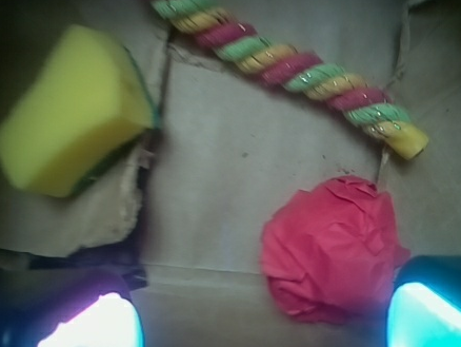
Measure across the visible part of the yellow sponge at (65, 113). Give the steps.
Real size ~ 3.8 cm
Endpoints: (30, 89), (118, 150)
Size in pixels = sqrt((118 - 30)**2 + (150 - 89)**2) = 107 px
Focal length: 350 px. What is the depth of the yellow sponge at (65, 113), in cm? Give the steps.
Distance from the camera = focal length * real size / size in pixels = 350 * 3.8 / 107 = 12.4 cm
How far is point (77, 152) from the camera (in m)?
0.121
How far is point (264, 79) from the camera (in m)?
0.160
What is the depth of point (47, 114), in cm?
11.8
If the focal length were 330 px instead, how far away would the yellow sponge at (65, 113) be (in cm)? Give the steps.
Distance from the camera = focal length * real size / size in pixels = 330 * 3.8 / 107 = 11.7 cm
